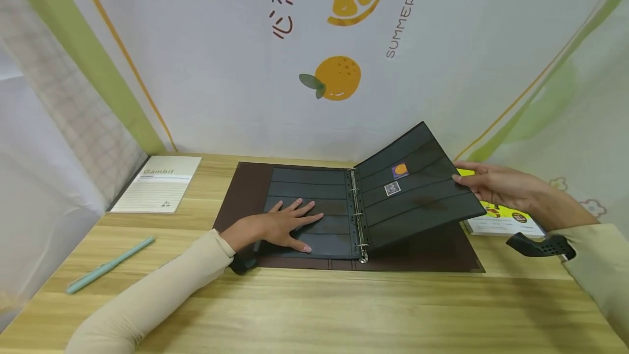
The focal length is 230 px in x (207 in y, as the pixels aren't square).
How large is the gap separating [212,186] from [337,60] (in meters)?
0.43

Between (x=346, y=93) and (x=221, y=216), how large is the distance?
16.17 inches

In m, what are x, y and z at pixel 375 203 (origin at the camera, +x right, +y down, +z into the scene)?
(0.131, 0.064, 0.503)

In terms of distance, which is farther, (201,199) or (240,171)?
(240,171)

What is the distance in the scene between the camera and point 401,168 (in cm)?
52.4

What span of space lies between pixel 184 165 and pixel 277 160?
0.25m

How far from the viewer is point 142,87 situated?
19.27 inches

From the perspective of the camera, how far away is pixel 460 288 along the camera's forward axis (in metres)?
0.44

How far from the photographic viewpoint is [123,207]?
1.665ft

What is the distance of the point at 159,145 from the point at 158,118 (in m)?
0.09

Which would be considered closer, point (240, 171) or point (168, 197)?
point (168, 197)

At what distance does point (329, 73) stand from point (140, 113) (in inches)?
17.26

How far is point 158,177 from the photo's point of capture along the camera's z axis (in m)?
0.58

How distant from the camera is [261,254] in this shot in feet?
1.48

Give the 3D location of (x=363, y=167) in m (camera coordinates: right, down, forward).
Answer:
(0.127, -0.029, 0.611)

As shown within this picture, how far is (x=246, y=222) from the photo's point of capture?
399 millimetres

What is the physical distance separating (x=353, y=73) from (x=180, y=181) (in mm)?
497

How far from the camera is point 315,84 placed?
0.48 m

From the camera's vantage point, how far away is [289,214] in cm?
49.2

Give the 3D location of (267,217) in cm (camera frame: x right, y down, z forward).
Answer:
(-9.0, 8.3, 42.8)
